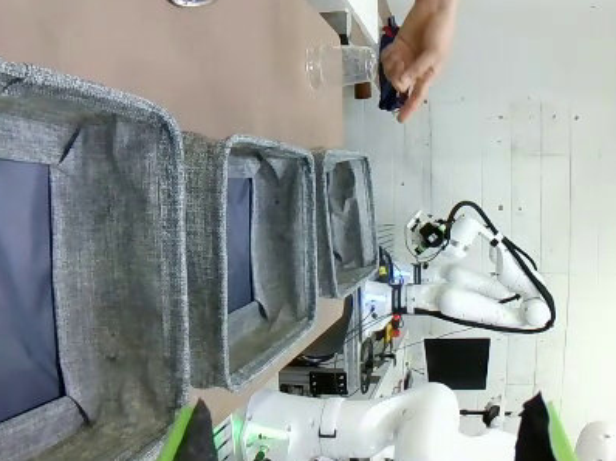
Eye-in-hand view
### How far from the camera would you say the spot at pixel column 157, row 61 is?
The depth is 0.5 m.

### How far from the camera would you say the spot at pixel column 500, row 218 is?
The depth is 3.5 m.

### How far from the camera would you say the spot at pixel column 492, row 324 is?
The depth is 2.0 m.

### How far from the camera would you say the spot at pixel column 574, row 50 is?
The depth is 3.2 m.

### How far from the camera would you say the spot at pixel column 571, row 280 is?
The depth is 3.4 m.

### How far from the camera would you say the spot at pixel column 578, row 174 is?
The depth is 3.3 m.

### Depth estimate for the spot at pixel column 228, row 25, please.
0.6 m or so.

